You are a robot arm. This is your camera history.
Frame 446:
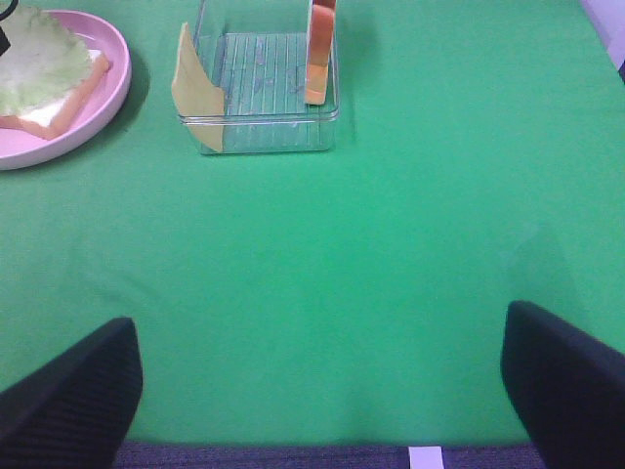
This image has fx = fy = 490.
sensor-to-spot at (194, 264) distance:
37.7 cm.
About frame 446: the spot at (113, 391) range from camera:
10.6 cm.
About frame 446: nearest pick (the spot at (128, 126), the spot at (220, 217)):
The spot at (220, 217).
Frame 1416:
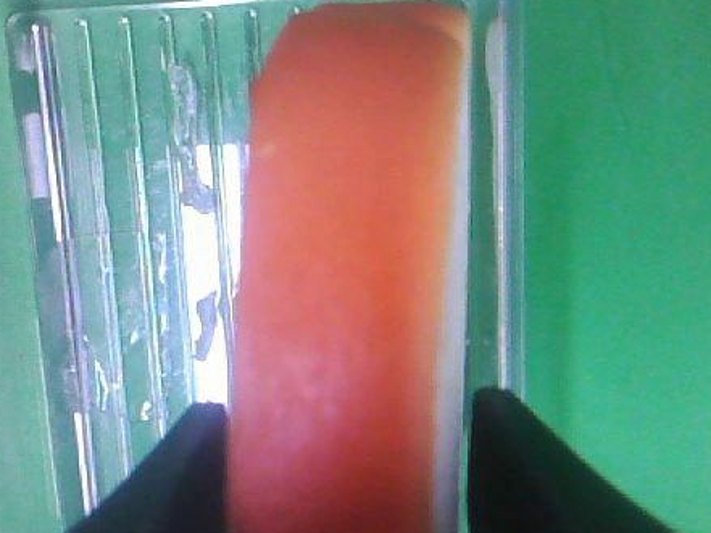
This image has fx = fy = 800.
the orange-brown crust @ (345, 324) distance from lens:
9.5 cm.
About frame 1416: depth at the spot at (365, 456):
9.5 cm.
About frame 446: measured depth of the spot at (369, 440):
30.4 cm.
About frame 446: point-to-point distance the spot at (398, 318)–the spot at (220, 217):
16.4 cm.
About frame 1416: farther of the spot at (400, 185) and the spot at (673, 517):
The spot at (673, 517).
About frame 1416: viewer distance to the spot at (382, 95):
9.7 cm.
